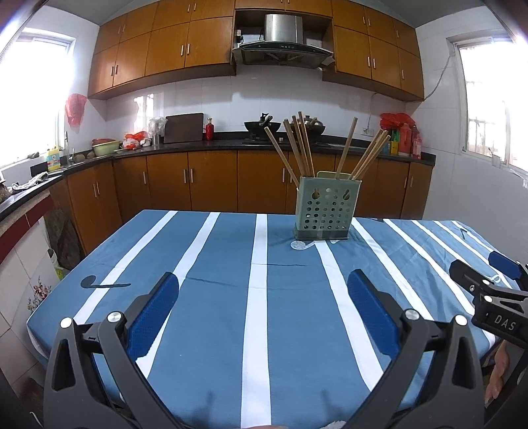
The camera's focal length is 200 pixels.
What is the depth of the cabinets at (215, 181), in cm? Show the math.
Actual size ≈ 37.6 cm
Edges: (189, 181), (237, 181)
Apparent size = 237 - 189 = 48 px
Depth = focal length · actual size / apparent size = 200 · 37.6 / 48 = 156.7 cm
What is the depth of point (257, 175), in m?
1.519
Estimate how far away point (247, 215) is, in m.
0.559
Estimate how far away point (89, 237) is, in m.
1.137
